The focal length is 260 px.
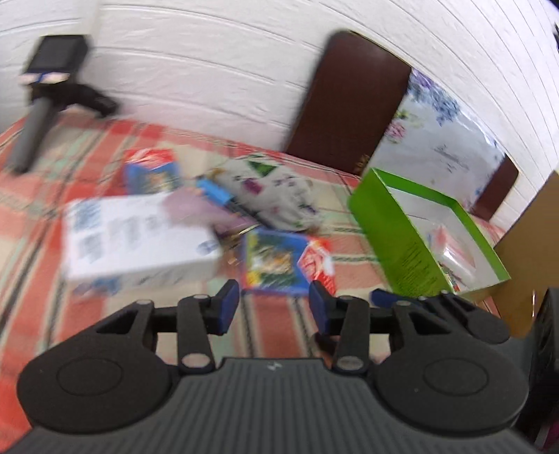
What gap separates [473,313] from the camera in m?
0.159

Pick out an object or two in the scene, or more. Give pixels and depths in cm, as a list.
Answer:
- green open box (412,238): 25.6 cm
- pink-striped bag (454,244): 35.6 cm

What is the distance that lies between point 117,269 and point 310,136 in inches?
14.86

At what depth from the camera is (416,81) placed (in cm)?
36.8

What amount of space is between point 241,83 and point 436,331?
0.406 meters

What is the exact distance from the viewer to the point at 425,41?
12.91 inches

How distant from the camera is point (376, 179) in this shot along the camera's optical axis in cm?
31.8

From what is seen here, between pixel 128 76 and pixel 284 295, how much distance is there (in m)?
0.388

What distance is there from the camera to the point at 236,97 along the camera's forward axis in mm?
381

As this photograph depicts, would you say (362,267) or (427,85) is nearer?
(362,267)

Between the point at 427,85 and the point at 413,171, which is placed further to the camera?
the point at 413,171

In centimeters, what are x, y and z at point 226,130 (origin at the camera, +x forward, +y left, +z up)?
(41.7, 7.8, 16.1)

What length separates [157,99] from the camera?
35.3 centimetres

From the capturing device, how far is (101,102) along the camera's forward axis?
0.892ft

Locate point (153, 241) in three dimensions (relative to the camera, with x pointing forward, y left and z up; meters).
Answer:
(0.173, 0.084, -0.012)

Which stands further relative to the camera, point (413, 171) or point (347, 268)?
point (413, 171)

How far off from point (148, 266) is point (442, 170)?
2.076ft

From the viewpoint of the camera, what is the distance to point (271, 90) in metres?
0.382
